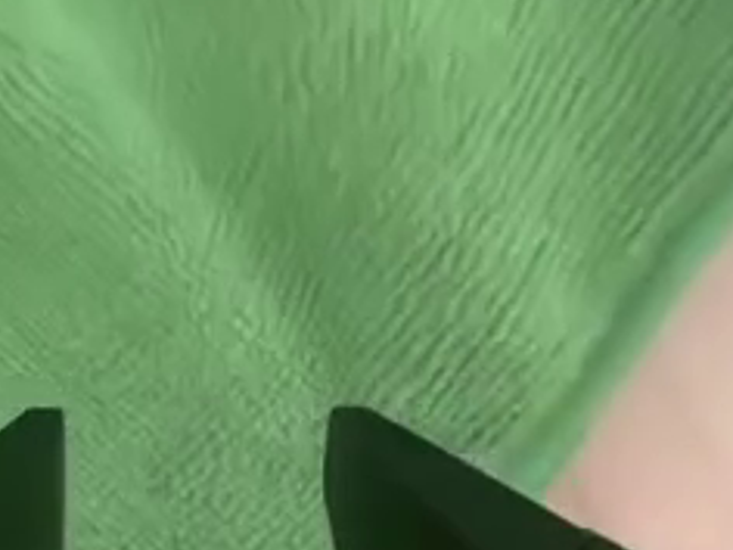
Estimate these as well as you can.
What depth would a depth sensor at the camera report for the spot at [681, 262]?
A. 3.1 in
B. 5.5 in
B. 5.5 in
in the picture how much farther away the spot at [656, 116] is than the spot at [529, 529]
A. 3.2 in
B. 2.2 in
B. 2.2 in
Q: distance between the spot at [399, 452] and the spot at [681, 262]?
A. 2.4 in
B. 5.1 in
A. 2.4 in
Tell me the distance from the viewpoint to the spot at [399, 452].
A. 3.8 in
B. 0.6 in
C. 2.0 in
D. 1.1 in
A. 3.8 in
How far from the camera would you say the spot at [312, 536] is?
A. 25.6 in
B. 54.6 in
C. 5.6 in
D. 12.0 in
C. 5.6 in
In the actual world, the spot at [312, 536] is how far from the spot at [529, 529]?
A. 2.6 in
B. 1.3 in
A. 2.6 in
